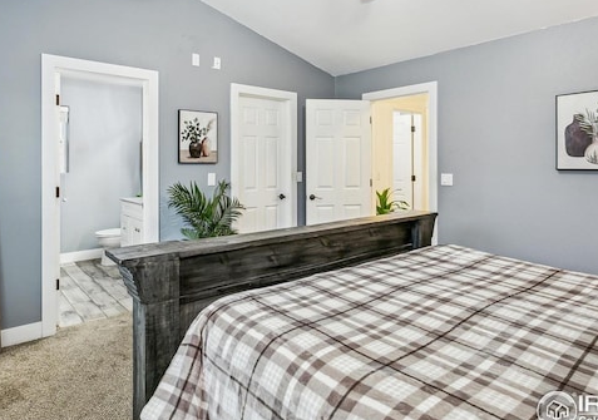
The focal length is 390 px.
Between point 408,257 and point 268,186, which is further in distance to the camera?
point 268,186

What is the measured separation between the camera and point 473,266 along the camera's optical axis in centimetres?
181

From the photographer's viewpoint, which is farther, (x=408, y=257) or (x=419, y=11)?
(x=419, y=11)

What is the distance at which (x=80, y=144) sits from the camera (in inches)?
189

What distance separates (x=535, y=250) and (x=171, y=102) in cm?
320

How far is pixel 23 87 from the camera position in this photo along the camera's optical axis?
2.56m

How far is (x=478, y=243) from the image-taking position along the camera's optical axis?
342 cm

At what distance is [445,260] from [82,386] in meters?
2.04

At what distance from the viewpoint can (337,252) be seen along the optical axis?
1982mm

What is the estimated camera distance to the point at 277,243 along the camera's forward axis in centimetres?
172

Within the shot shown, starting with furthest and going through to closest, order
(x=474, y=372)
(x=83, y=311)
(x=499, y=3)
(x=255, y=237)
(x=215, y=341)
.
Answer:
(x=83, y=311), (x=499, y=3), (x=255, y=237), (x=215, y=341), (x=474, y=372)

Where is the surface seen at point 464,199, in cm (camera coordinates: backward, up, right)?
(-348, 10, 147)

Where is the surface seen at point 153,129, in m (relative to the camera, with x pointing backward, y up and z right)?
(-3.17, 0.67, -1.21)

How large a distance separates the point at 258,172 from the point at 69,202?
2594 millimetres

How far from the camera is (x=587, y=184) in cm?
282

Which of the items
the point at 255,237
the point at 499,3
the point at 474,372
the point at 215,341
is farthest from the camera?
the point at 499,3

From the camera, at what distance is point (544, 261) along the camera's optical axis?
3.06 meters

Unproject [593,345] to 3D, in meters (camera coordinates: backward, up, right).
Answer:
(-1.06, -0.35, 0.77)

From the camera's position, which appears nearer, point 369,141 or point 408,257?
point 408,257

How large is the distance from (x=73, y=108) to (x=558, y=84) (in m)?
5.04

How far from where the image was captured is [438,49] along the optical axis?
3461mm

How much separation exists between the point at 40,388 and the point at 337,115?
3.31 m

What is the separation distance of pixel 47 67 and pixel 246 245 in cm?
219
